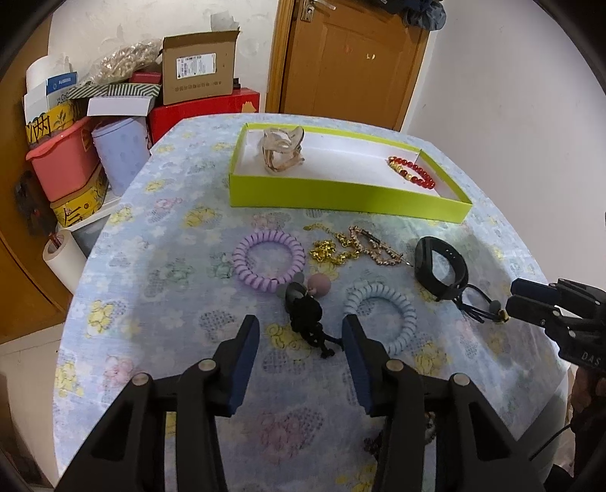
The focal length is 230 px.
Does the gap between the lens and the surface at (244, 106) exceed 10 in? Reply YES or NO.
YES.
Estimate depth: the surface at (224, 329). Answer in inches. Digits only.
5.1
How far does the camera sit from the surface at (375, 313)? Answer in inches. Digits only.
5.9
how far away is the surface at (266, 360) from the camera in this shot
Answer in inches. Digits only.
4.8
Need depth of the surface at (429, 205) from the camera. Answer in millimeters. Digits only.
217
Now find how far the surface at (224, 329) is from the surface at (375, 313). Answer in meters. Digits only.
0.099
